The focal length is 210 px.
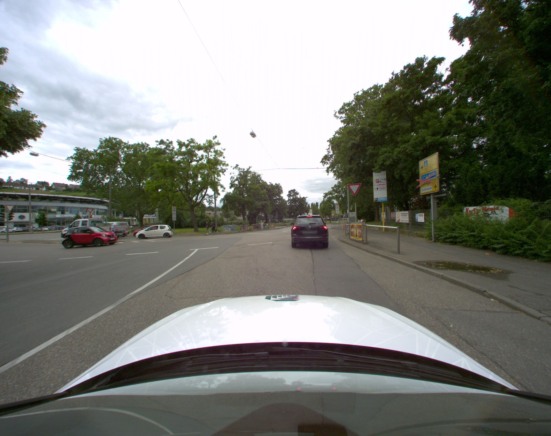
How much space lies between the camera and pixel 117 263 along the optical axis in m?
7.91

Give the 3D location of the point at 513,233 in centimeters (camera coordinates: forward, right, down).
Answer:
(601, 684, 49)

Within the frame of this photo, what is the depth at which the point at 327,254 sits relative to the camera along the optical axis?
8.06 meters

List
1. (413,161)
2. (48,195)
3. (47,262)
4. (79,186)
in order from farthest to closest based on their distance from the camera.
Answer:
(48,195) > (79,186) > (413,161) > (47,262)

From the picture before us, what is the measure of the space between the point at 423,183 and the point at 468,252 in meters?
4.61

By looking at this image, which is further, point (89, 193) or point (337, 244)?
point (89, 193)

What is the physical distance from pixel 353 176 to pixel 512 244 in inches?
715

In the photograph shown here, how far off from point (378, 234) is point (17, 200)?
114 metres

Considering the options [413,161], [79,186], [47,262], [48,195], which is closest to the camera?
[47,262]

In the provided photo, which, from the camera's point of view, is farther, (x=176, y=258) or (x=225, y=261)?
(x=176, y=258)

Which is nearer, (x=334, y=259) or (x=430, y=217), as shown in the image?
(x=334, y=259)

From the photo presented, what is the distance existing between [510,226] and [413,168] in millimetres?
7579

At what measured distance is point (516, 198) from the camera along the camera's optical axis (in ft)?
24.7

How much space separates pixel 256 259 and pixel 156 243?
1170 cm

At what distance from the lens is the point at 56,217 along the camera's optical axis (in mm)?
78495

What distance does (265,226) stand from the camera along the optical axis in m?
35.5

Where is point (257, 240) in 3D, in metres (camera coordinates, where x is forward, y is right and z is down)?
(14.22, -1.50, 1.60)

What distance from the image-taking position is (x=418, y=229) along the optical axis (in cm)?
1294

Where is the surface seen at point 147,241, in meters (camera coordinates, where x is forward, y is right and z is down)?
(17.26, -11.05, 2.06)

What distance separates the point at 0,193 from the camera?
6801 cm

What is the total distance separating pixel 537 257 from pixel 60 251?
2243cm

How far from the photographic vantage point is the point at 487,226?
6833 millimetres

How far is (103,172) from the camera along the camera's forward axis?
1561 inches
